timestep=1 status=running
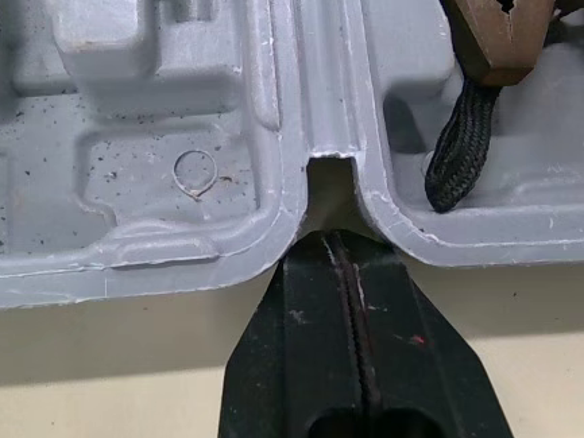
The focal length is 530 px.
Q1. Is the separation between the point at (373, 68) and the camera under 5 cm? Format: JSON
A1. {"value": false}

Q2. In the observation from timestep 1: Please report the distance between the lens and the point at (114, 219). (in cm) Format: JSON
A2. {"value_cm": 8.7}

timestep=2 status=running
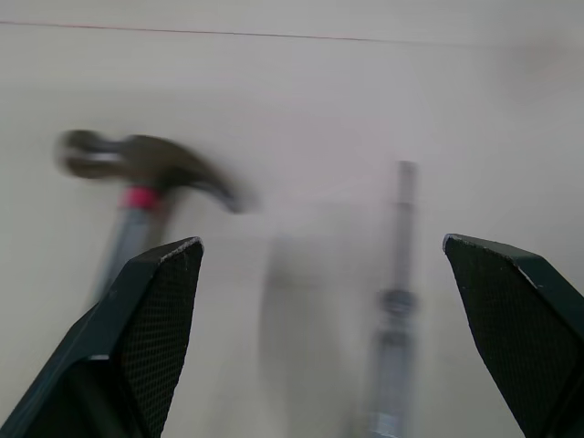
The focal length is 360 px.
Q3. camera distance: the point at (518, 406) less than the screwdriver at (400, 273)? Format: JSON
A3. {"value": true}

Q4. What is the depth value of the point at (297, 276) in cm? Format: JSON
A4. {"value_cm": 12.4}

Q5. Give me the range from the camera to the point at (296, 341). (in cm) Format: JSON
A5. {"value_cm": 11.4}

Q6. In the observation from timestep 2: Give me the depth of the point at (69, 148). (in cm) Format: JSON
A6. {"value_cm": 13.6}

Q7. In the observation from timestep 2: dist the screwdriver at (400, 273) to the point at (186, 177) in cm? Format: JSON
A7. {"value_cm": 8.4}

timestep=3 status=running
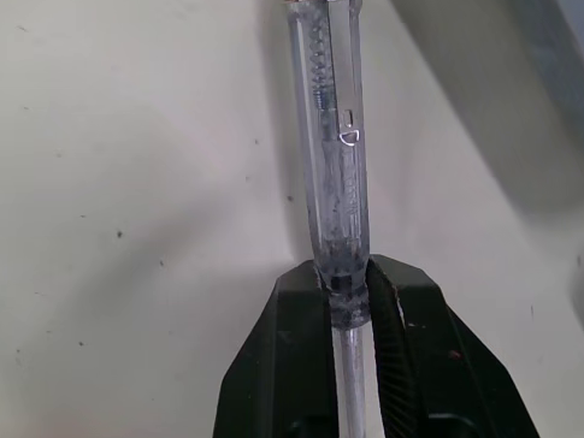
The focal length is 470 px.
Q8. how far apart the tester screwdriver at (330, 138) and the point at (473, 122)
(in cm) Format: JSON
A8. {"value_cm": 2.9}

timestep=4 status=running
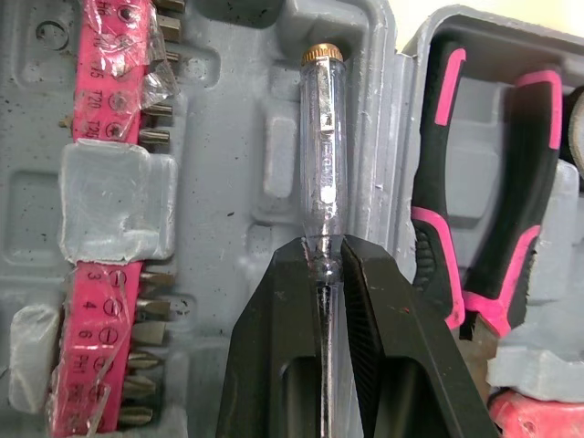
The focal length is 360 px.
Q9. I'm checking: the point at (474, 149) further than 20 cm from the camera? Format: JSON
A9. {"value": false}

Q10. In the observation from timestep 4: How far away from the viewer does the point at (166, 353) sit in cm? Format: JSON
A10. {"value_cm": 10.3}

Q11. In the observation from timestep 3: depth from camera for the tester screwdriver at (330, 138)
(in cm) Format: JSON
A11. {"value_cm": 8.3}

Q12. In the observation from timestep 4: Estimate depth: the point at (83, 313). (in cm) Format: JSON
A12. {"value_cm": 9.0}

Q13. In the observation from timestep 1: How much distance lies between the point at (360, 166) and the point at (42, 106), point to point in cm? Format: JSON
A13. {"value_cm": 5.5}

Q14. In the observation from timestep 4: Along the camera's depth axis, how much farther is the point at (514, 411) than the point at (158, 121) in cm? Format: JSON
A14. {"value_cm": 2.4}

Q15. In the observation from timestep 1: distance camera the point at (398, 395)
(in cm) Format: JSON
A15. {"value_cm": 5.8}

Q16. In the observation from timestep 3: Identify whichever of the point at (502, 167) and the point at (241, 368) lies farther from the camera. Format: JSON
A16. {"value": "point at (502, 167)"}

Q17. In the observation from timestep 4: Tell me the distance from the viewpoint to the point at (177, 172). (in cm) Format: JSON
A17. {"value_cm": 10.1}

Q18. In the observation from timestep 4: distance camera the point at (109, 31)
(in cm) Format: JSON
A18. {"value_cm": 9.0}

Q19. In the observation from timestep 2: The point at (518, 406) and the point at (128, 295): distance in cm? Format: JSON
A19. {"value_cm": 7.8}

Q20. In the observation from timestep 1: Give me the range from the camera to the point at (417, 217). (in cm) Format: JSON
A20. {"value_cm": 7.8}

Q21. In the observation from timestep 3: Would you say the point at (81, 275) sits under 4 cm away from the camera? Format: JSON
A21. {"value": false}

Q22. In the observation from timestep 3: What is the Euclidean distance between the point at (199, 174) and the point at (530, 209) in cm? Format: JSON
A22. {"value_cm": 6.7}

